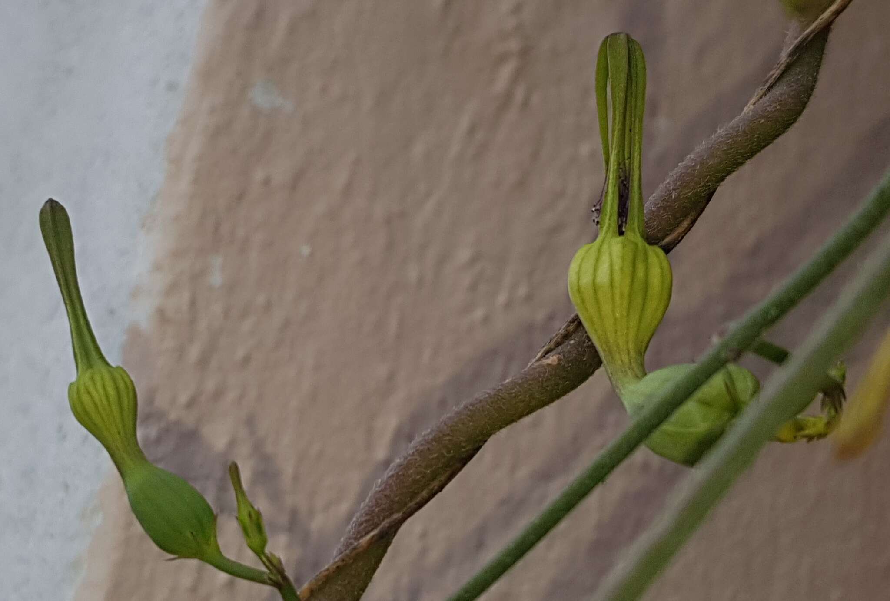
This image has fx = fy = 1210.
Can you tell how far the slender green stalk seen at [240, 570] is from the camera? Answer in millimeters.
I'd estimate 116 mm.
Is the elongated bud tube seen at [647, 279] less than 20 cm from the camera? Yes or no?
yes
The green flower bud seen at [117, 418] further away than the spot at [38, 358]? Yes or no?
no
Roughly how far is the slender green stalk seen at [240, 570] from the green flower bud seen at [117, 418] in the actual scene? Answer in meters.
I'd say 0.020 m.
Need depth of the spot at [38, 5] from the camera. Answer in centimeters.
It's about 15.9 cm away.
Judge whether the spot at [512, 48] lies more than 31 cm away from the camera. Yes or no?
no
